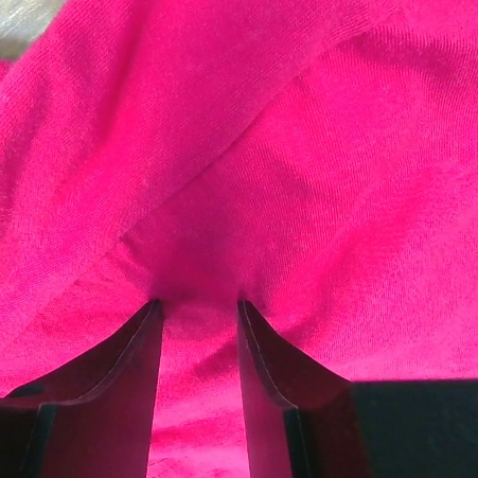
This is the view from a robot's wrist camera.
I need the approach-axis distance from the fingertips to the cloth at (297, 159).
Approx. 1.5 cm.

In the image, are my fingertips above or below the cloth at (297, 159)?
In the image, the fingertips are below the cloth at (297, 159).

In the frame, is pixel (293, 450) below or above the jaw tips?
Pixel (293, 450) appears below the jaw tips in the frame.

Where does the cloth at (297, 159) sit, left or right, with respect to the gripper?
Right, judging by the image.

